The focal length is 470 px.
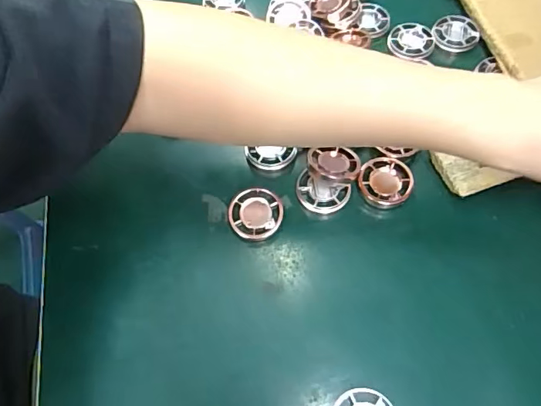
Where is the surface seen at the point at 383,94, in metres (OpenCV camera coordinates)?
(0.064, -0.062, 0.270)

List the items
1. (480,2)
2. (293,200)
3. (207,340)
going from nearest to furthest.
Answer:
(207,340) → (293,200) → (480,2)

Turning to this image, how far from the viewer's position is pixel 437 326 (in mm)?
311

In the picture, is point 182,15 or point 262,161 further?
point 262,161

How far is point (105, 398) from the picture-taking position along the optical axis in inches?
11.52

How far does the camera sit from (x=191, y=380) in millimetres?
294

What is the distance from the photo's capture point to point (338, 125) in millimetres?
283

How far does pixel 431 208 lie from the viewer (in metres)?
0.35

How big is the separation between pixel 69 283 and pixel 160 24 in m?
0.19

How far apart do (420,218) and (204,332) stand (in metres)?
0.17

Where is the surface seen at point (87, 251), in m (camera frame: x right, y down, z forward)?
(-0.132, 0.035, 0.340)

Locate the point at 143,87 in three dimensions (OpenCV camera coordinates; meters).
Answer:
(-0.072, -0.066, 0.268)

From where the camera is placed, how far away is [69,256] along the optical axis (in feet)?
1.11

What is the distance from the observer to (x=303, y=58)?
0.27 metres

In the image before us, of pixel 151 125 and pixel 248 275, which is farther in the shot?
pixel 248 275

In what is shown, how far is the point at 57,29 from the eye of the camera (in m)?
0.23

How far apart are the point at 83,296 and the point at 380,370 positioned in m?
0.20

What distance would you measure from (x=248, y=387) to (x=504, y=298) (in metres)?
0.18

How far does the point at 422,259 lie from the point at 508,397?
0.10 meters

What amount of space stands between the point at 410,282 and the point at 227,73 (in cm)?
18.5

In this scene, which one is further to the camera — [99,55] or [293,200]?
[293,200]

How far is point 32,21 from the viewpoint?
0.719 ft

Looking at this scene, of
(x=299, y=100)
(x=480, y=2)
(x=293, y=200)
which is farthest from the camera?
(x=480, y=2)
